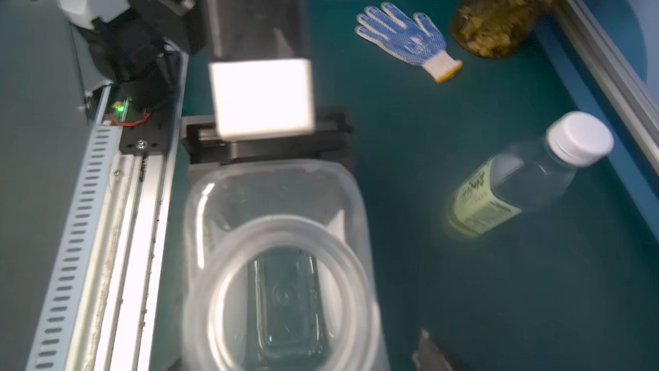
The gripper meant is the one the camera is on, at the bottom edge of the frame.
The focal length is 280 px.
Query: Would the slim bottle at (525,177) remain out ahead of the end effector after it moves 10 cm forward?
Result: Yes
Query: how far sideways is the slim bottle at (525,177) from the tool tip
Result: Right 20.4 cm
Query: Looking at the image, how far left or right of the fingertips is the white cap at (578,137)?
Result: Right 21.8 cm
Query: Find the distance between the white cap at (578,137) and the camera.
Result: ~23.5 cm
Query: vertical offset, wrist-cam image, gripper line to the white cap at (578,137)
Result: Up 2.7 cm
